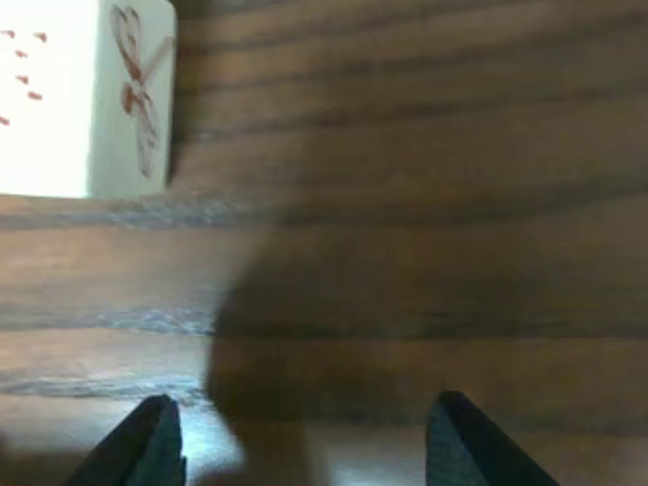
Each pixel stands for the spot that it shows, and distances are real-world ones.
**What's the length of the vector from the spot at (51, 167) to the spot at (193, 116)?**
Roughly 3.3 cm.

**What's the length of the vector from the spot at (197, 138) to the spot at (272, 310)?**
Roughly 3.1 cm.

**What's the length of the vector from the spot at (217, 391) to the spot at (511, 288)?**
Roughly 5.1 cm.

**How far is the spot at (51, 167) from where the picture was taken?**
The camera is 7.9 cm from the spot at (51, 167).

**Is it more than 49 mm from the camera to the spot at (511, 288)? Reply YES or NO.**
YES.

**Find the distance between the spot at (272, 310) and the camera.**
It's 10.9 cm away.

